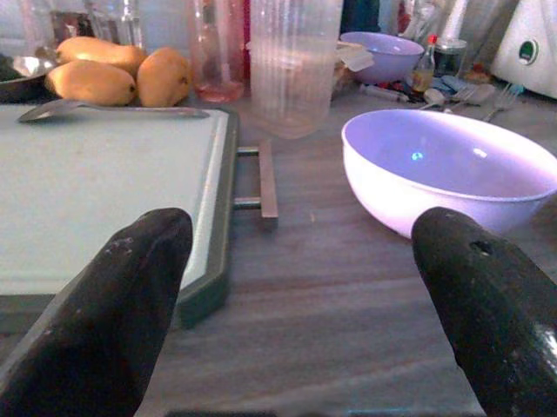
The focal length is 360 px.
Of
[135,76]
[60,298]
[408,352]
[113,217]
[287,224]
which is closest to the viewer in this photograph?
[60,298]

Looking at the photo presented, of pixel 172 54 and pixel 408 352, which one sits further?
pixel 172 54

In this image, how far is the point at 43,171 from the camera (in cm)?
25.7

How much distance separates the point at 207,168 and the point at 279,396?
0.572 ft

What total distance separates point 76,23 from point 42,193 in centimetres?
39.1

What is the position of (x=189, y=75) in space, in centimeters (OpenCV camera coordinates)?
(-11.9, -16.9, 43.9)

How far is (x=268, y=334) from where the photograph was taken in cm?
17.9

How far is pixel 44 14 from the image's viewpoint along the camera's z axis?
0.53 m

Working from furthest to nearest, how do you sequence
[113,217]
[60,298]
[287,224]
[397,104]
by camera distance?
1. [397,104]
2. [287,224]
3. [113,217]
4. [60,298]

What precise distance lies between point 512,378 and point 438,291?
0.03 metres

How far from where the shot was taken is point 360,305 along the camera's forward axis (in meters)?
0.20

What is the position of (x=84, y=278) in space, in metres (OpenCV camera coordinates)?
(-0.037, 0.013, 0.065)

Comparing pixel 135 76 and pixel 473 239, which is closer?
pixel 473 239

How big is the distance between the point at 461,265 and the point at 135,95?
40.4 centimetres

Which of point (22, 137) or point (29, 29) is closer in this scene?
point (22, 137)

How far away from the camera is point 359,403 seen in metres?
0.15

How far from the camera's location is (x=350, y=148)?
22.1 centimetres

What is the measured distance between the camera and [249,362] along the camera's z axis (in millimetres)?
166

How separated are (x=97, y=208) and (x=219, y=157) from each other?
0.338 feet

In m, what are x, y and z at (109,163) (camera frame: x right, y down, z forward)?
(-0.136, -0.036, 0.273)

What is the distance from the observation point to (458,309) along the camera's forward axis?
75 mm

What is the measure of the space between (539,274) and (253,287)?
155 mm

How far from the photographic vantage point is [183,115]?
1.181 feet
